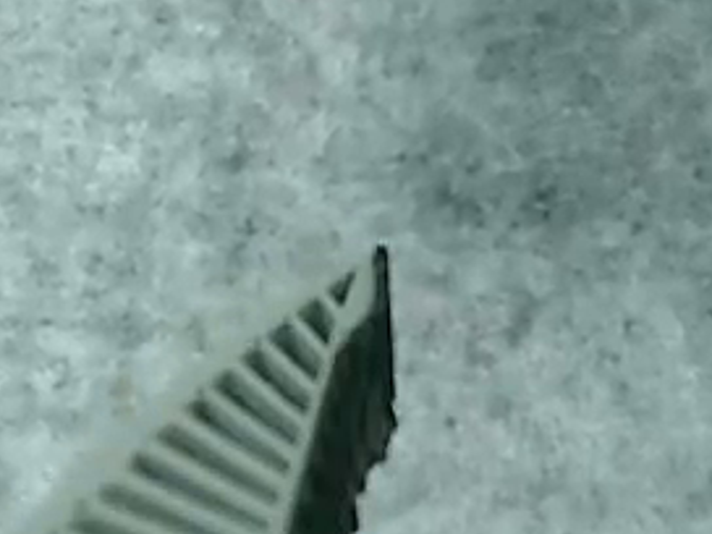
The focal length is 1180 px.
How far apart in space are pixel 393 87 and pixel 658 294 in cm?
4.0

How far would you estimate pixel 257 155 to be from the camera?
0.443 feet

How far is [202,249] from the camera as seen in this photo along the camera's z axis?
14.0 cm

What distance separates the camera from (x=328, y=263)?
5.50 inches

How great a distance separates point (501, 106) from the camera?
0.427ft

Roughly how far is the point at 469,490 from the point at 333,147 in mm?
47

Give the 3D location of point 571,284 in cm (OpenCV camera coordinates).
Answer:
(2.5, 0.2, 13.8)

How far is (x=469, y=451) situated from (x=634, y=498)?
0.022 meters

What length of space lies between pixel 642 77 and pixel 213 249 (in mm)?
53

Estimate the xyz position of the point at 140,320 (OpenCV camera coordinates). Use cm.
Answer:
(-2.5, 0.6, 14.4)

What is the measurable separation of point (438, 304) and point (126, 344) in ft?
0.120

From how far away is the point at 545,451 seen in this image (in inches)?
5.77

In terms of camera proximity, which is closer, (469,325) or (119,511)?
(119,511)

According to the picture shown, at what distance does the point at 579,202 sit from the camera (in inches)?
5.28

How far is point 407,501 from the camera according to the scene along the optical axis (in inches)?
5.92

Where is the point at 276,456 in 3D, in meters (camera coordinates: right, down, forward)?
(-0.006, 0.015, 0.097)

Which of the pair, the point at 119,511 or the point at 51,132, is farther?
the point at 51,132

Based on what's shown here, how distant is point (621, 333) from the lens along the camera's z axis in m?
0.140

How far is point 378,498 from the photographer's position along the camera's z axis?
0.494ft

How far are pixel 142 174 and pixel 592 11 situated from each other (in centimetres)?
5.4
